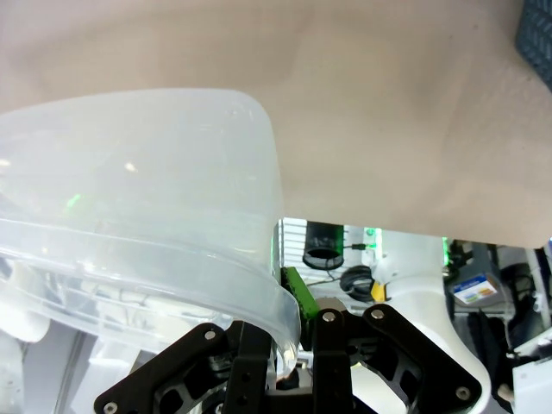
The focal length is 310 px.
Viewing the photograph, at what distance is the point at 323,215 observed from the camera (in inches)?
16.17

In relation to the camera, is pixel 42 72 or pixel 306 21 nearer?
pixel 306 21

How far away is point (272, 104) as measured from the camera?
29.1 cm

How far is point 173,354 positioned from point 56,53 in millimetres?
345

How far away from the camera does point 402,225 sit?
1.326 ft

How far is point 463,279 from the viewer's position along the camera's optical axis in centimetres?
137.1

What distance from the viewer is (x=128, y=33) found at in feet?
0.78

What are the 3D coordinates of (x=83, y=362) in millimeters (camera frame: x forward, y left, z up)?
(2432, 1911, -1475)

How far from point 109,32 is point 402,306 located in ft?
1.77

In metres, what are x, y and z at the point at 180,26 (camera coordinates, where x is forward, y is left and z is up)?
(0.233, 0.084, 0.165)

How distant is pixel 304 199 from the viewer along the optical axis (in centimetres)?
39.2

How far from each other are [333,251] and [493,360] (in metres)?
2.12

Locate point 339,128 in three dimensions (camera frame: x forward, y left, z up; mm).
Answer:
(302, -63, 85)

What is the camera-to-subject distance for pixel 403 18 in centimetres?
20.3

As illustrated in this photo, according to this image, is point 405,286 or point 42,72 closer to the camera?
point 42,72

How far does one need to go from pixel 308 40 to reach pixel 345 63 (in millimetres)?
38

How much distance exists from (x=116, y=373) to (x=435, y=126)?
1025mm

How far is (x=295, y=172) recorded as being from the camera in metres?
0.36

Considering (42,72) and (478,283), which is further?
(478,283)

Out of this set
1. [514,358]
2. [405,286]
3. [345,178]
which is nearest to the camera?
[345,178]

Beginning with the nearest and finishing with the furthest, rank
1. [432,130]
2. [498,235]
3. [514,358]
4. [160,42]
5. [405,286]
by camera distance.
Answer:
[160,42], [432,130], [498,235], [405,286], [514,358]

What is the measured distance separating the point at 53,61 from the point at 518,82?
0.49 metres

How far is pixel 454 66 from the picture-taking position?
0.738ft
